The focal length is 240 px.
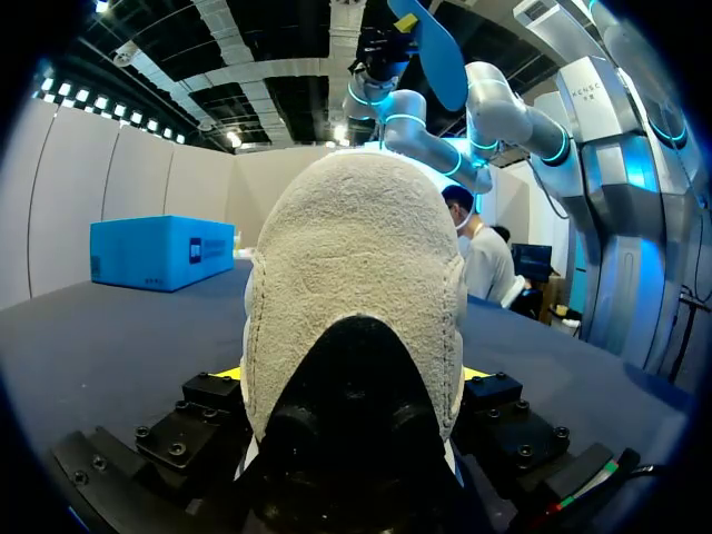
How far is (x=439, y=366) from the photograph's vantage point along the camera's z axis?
0.057 meters

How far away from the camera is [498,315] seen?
0.349 m

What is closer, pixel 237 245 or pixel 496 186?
pixel 237 245

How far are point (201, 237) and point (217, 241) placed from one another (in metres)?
0.097

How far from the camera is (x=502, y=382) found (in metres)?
0.066

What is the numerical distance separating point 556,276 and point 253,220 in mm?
3603

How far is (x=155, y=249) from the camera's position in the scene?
317mm

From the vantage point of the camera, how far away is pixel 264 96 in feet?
12.996

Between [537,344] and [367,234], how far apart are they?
0.296m

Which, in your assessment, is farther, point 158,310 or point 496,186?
point 496,186

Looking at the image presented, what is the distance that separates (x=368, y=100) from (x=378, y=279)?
0.559m

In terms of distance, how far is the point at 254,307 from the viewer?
6.1 cm

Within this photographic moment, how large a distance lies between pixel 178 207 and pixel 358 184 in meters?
2.713

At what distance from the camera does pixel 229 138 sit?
513.9cm

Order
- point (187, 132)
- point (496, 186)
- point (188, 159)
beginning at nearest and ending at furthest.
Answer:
point (188, 159) < point (496, 186) < point (187, 132)

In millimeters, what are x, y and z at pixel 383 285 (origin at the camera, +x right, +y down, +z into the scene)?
(8, 3, 61)

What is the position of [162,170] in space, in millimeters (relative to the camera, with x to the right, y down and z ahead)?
(-1931, -1029, 1622)

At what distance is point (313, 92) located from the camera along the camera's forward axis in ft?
13.245

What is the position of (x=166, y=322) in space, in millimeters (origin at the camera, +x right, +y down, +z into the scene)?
(-228, 60, 214)

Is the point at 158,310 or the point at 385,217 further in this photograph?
the point at 158,310

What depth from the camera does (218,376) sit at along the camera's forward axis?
72mm

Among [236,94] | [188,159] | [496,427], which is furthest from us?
[236,94]

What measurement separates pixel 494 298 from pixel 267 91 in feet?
18.702
